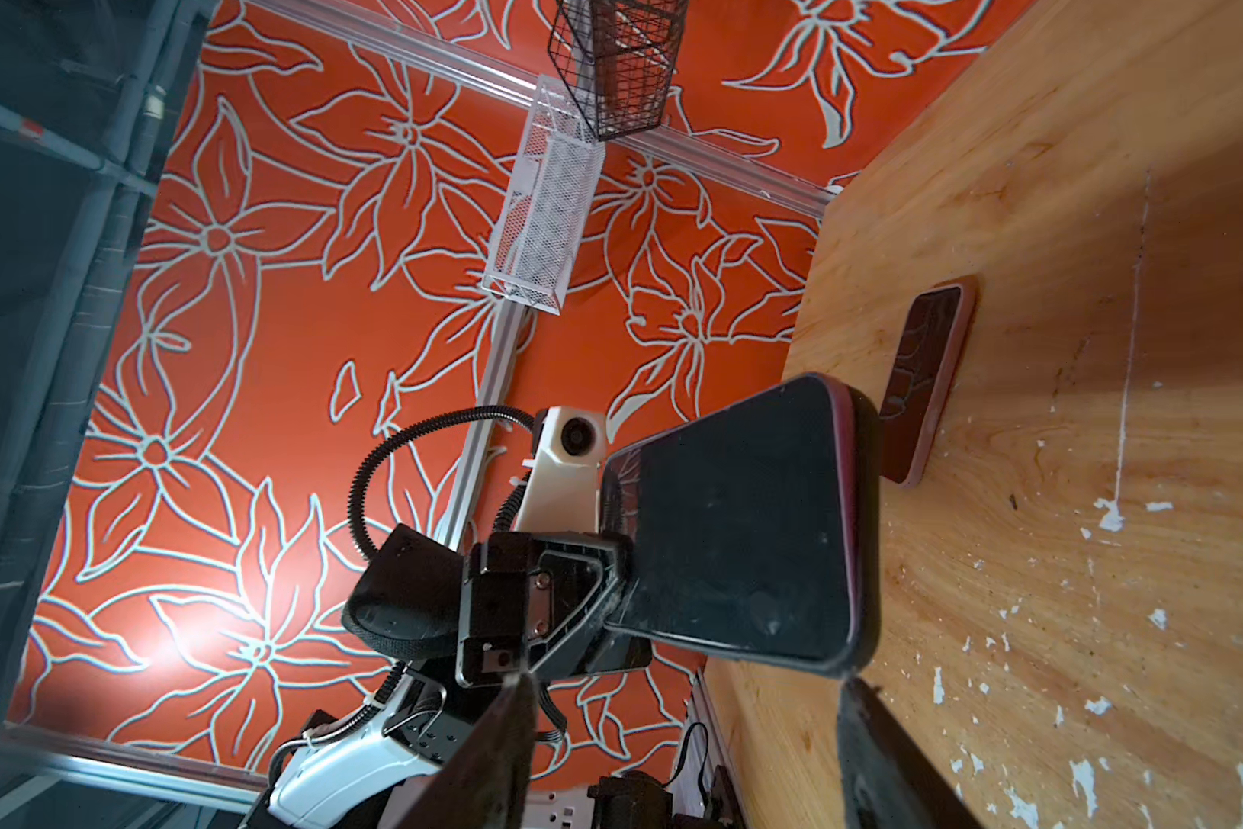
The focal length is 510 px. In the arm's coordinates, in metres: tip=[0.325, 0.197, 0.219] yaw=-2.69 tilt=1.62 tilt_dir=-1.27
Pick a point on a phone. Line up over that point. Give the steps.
Phone: pixel (739, 525)
Where the gripper would land: right of the image
Error right in the image ~ 0.006 m (as if seen from straight overhead; perspective puts the point's pixel left of the landing spot)
Error up in the image ~ 0.062 m
Image right, in the arm's axes = (cos(yaw), sin(yaw)) = (cos(-2.69), sin(-2.69)) = (-0.900, -0.436)
Image up, in the arm's axes = (-sin(yaw), cos(yaw)) = (0.436, -0.900)
Move = error right * image right + error up * image up = 0.006 * (-0.900, -0.436) + 0.062 * (0.436, -0.900) = (0.022, -0.058) m
Target = tip + move = (0.325, 0.197) + (0.022, -0.058) = (0.347, 0.139) m
Distance to move = sqrt(0.022**2 + (-0.058)**2) = 0.062 m
Lined up before moving (within 0.02 m)? 0.062 >= 0.02, so no
